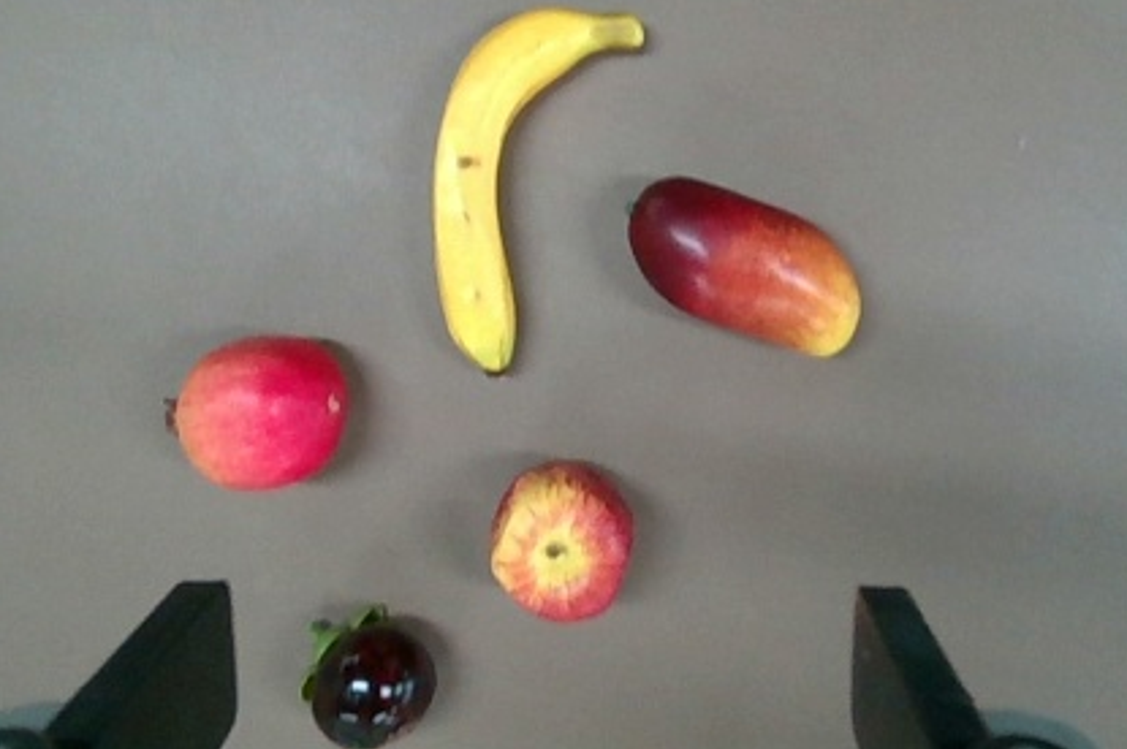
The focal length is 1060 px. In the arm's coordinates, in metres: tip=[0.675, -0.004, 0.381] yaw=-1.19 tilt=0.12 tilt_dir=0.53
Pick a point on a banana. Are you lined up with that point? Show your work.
Banana: pixel (530, 47)
Going straight down, the gripper lands at: (606, 386)
Offset right in the picture ≈ -0.033 m
Offset up in the picture ≈ 0.171 m
Picture right, in the arm's axes = (cos(yaw), sin(yaw)) = (cos(-1.19), sin(-1.19)) = (0.372, -0.928)
Picture up, in the arm's axes = (-sin(yaw), cos(yaw)) = (0.928, 0.372)
Move = offset right × picture right + offset up × picture up = -0.033 × (0.372, -0.928) + 0.171 × (0.928, 0.372) = (0.146, 0.094) m
Target = tip + move = (0.675, -0.004) + (0.146, 0.094) = (0.821, 0.090) m
Length of the move = √(0.146² + 0.094²) = 0.174 m
Lined up (within 0.02 m)? 0.174 ≥ 0.02, so no
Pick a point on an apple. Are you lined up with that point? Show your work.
Apple: pixel (560, 527)
Going straight down, the gripper lands at: (606, 386)
Offset right in the picture ≈ -0.021 m
Offset up in the picture ≈ -0.058 m
Picture right, in the arm's axes = (cos(yaw), sin(yaw)) = (cos(-1.19), sin(-1.19)) = (0.372, -0.928)
Picture up, in the arm's axes = (-sin(yaw), cos(yaw)) = (0.928, 0.372)
Move = offset right × picture right + offset up × picture up = -0.021 × (0.372, -0.928) + (-0.058) × (0.928, 0.372) = (-0.062, -0.002) m
Target = tip + move = (0.675, -0.004) + (-0.062, -0.002) = (0.613, -0.006) m
Length of the move = √((-0.062)² + (-0.002)²) = 0.062 m
Lined up (within 0.02 m)? 0.062 ≥ 0.02, so no
